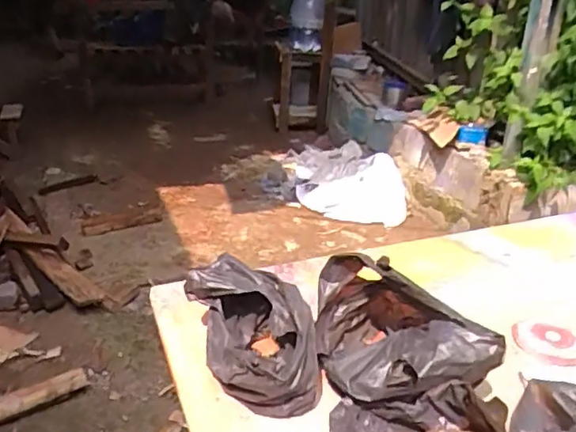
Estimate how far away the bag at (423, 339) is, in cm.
62.6
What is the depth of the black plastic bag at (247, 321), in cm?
64.3
